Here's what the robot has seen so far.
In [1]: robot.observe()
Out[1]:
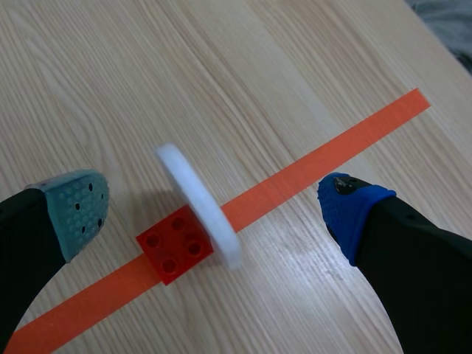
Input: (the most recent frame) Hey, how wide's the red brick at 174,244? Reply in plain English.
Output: For the red brick at 174,244, the width is 3.6 centimetres.
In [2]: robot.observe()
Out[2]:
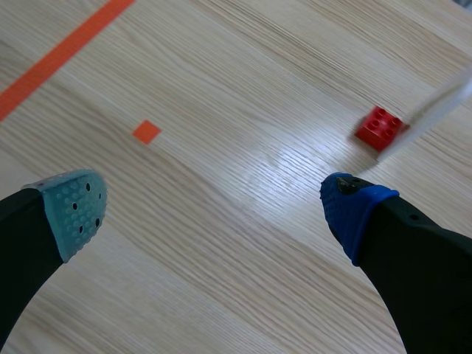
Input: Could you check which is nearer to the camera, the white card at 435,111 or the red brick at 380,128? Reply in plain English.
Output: Between the red brick at 380,128 and the white card at 435,111, the nearer to the camera turns out to be the white card.
